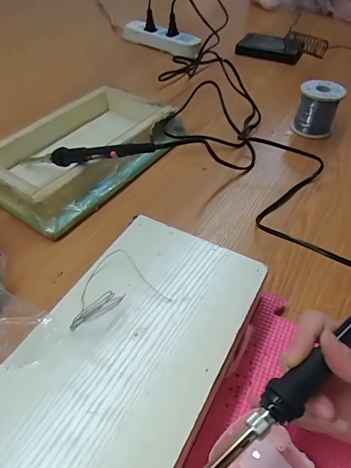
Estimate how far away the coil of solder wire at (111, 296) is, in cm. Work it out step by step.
Opposite edges: (69, 328), (170, 298)
Actual size across the view: about 8.5 cm
Size in pixels = sqrt((170 - 69)^2 + (328 - 298)^2) = 105 px
Focal length: about 340 px
Depth = focal length * actual size / size in pixels = 340 * 8.5 / 105 = 27.5 cm
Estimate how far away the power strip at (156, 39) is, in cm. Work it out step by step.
Opposite edges: (123, 28), (200, 49)
Actual size across the view: about 17.3 cm
Size in pixels = sqrt((200 - 123)^2 + (49 - 28)^2) = 80 px
Depth = focal length * actual size / size in pixels = 340 * 17.3 / 80 = 73.5 cm
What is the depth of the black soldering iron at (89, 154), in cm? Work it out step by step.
Opposite edges: (29, 158), (154, 151)
Actual size across the view: about 14.7 cm
Size in pixels = sqrt((154 - 29)^2 + (158 - 151)^2) = 125 px
Depth = focal length * actual size / size in pixels = 340 * 14.7 / 125 = 40.0 cm
